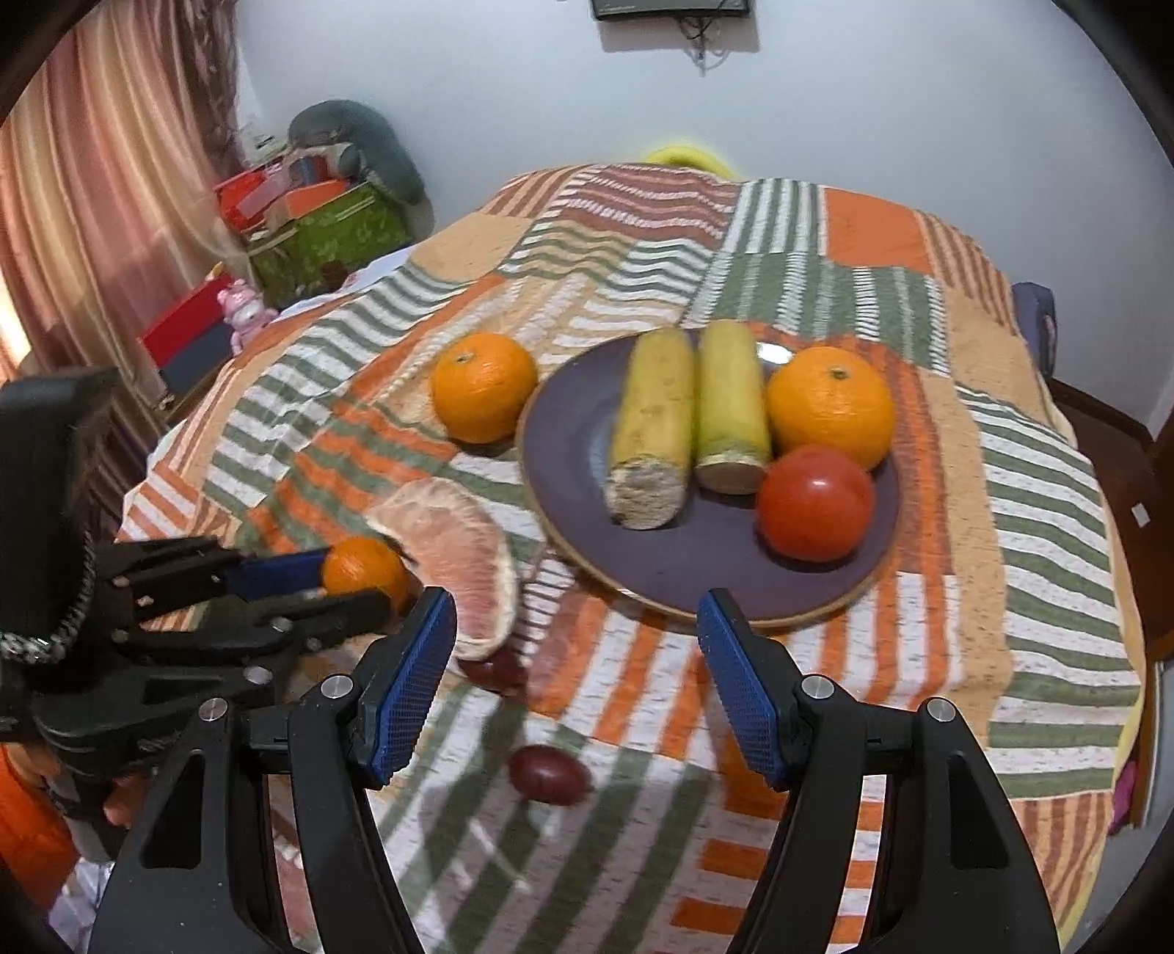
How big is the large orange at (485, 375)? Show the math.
Physical span ≈ 6.1 cm
Endpoints: (454, 439), (505, 335)
Apparent span = √((505 - 454)² + (439 - 335)²) = 116 px
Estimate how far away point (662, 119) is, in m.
0.902
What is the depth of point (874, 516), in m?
0.174
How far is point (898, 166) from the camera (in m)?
0.721
